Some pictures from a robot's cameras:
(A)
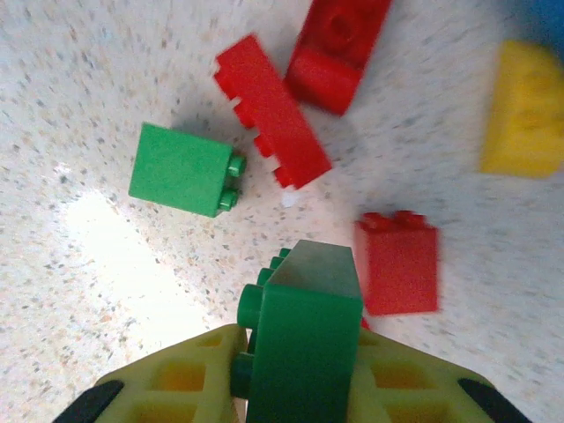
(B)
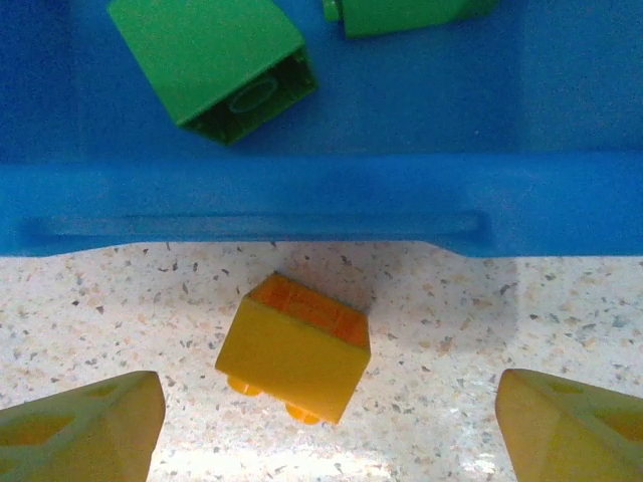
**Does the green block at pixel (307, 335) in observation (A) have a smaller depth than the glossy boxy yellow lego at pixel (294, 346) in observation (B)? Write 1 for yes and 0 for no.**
1

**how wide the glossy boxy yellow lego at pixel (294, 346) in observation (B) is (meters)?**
0.032

